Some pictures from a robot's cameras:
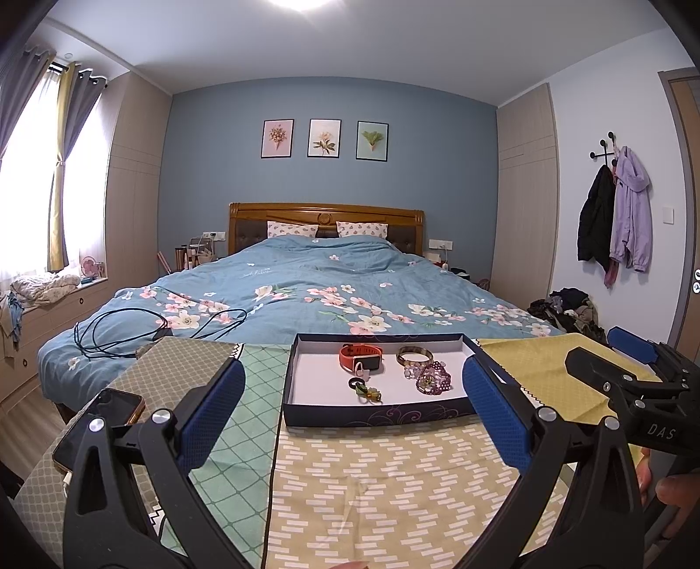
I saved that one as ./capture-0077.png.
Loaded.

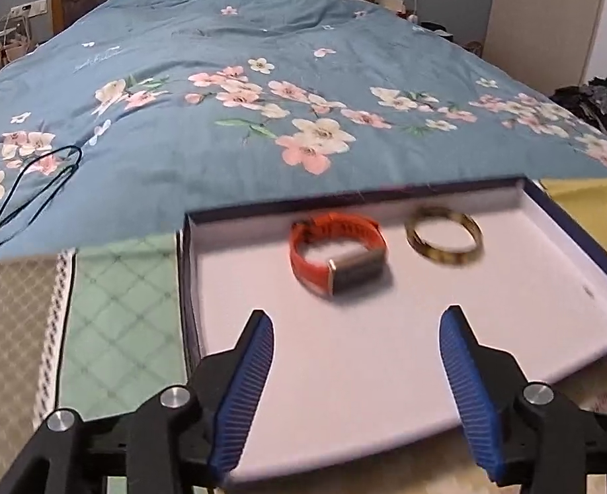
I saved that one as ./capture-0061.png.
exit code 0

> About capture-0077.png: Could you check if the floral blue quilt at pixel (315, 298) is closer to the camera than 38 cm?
No
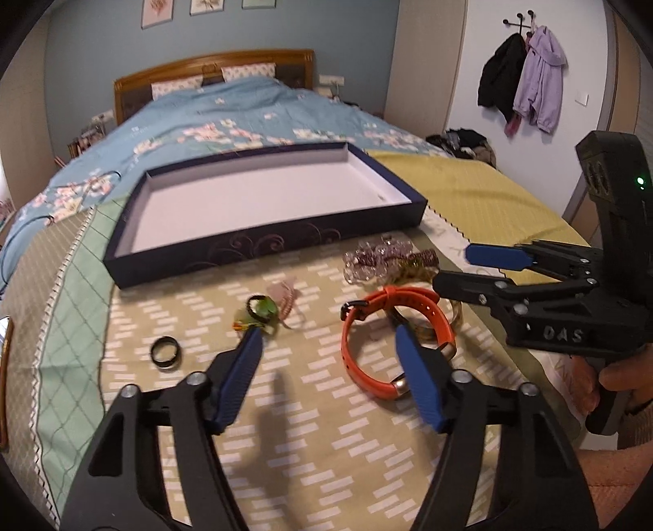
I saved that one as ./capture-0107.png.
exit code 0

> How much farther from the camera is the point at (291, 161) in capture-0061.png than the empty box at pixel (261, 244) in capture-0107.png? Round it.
31 cm
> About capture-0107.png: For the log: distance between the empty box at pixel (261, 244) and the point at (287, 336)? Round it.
8 cm
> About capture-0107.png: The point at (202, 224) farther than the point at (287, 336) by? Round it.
7 cm
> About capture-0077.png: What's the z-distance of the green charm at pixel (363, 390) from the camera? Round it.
33 cm
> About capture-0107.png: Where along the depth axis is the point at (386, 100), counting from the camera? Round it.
227 cm
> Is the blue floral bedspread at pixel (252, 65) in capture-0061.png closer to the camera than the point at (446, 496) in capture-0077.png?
No
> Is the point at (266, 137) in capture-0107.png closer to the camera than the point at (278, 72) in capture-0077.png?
Yes
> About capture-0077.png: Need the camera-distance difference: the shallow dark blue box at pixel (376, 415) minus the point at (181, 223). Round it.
-208 cm
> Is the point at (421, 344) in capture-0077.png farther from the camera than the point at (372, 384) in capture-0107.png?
Yes
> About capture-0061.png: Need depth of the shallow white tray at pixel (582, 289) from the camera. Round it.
27 cm
